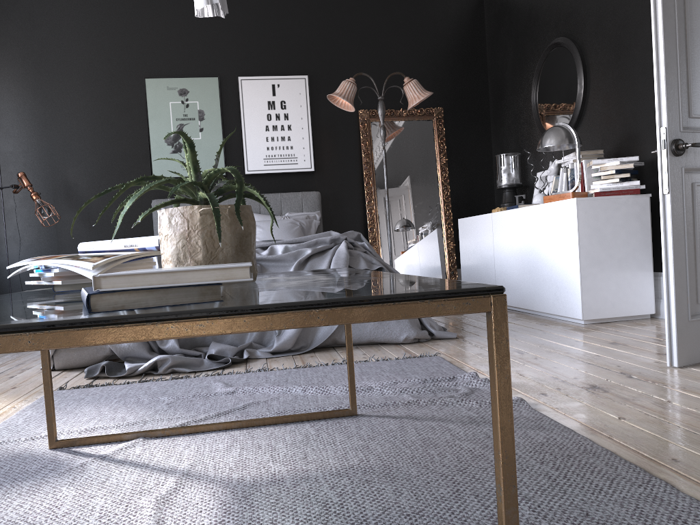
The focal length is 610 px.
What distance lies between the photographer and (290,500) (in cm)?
154

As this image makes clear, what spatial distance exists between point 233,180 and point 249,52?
5459mm

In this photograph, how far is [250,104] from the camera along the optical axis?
6594 millimetres

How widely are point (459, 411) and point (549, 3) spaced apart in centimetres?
471

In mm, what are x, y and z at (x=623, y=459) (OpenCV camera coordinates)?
(750, 509, 1665)

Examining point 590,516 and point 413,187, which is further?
point 413,187

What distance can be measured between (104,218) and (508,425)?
631 centimetres

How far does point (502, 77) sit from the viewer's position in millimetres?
6695

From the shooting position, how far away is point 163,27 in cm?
647

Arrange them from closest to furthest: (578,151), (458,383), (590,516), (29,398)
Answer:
1. (590,516)
2. (458,383)
3. (29,398)
4. (578,151)

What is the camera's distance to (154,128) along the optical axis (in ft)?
21.1

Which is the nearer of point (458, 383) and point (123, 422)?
point (123, 422)

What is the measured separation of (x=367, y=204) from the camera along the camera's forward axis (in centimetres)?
674

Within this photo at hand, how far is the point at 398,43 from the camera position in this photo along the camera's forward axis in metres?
6.89

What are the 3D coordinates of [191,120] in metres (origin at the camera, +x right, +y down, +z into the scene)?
(-1.70, -1.65, 6.50)

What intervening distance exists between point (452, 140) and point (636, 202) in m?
3.10

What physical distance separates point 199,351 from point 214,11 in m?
1.96

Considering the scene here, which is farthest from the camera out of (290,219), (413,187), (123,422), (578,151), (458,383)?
(413,187)

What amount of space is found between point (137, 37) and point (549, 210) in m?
4.68

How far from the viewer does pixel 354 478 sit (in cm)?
165

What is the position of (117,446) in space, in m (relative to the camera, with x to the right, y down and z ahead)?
(-0.81, 0.59, 2.10)

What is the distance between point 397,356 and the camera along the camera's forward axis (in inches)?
137

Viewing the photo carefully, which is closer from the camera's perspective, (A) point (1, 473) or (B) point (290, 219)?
(A) point (1, 473)
